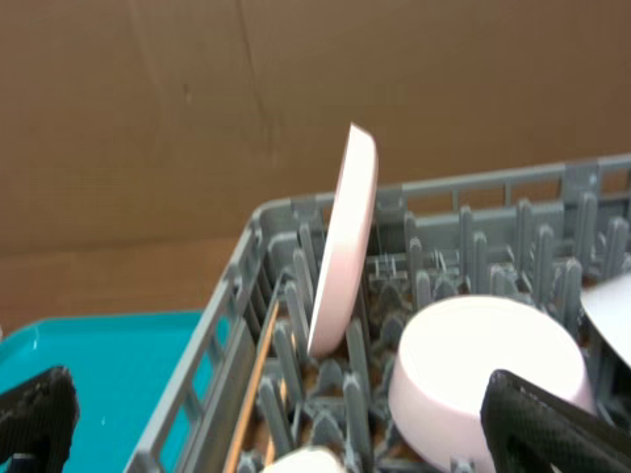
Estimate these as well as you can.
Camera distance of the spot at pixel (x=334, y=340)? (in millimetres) 287mm
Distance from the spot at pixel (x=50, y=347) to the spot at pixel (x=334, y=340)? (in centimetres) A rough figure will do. 39cm
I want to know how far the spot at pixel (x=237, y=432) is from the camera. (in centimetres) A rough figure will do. 32cm
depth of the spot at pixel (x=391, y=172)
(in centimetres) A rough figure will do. 61cm
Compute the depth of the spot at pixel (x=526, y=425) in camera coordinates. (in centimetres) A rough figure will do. 8cm
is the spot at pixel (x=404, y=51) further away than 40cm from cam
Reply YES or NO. YES
